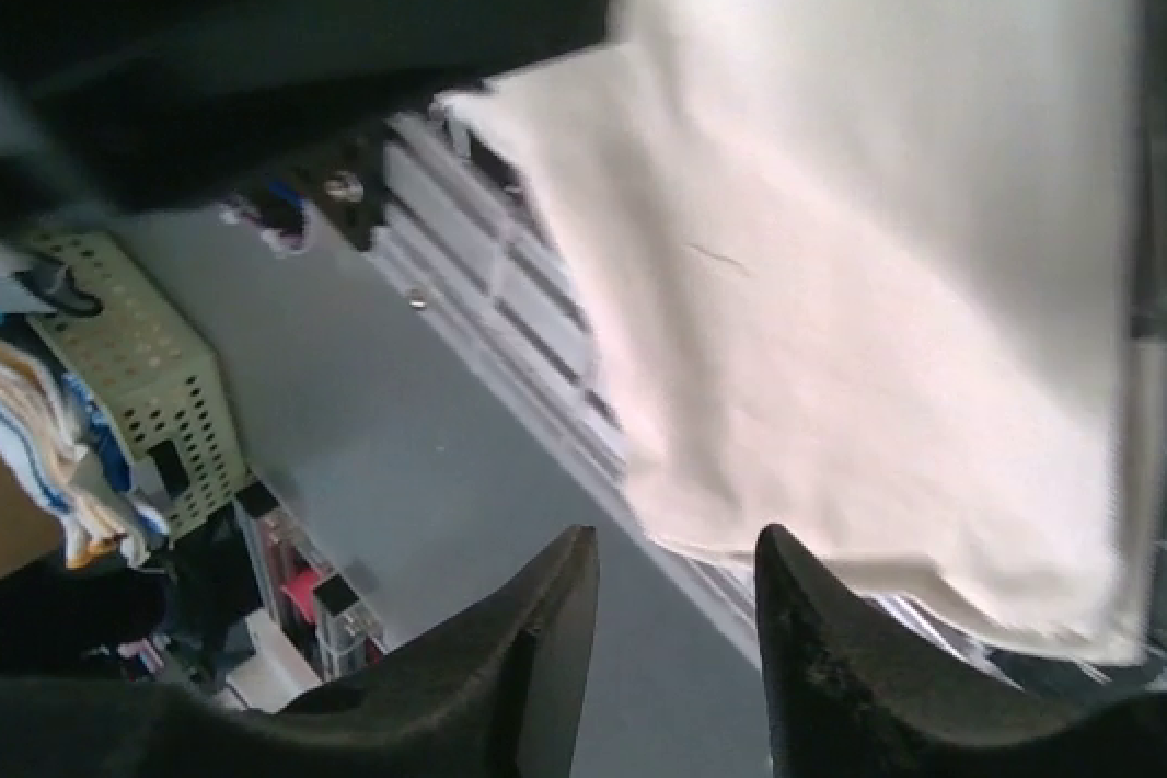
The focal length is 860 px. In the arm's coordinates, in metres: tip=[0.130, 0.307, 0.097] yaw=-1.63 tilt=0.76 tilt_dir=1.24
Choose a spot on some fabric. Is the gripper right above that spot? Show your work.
Fabric: at (837, 178)
Going straight down, the gripper lands at: (893, 373)
Error right in the picture ~ -0.018 m
Error up in the picture ~ 0.040 m
Picture right, in the arm's axes = (cos(yaw), sin(yaw)) = (cos(-1.63), sin(-1.63)) = (-0.059, -0.998)
Picture up, in the arm's axes = (-sin(yaw), cos(yaw)) = (0.998, -0.059)
Move = error right * picture right + error up * picture up = -0.018 * (-0.059, -0.998) + 0.040 * (0.998, -0.059) = (0.041, 0.016) m
Target = tip + move = (0.130, 0.307) + (0.041, 0.016) = (0.171, 0.323) m
Length of the move = sqrt(0.041**2 + 0.016**2) = 0.044 m
Lined up (within 0.02 m)? 0.044 >= 0.02, so no
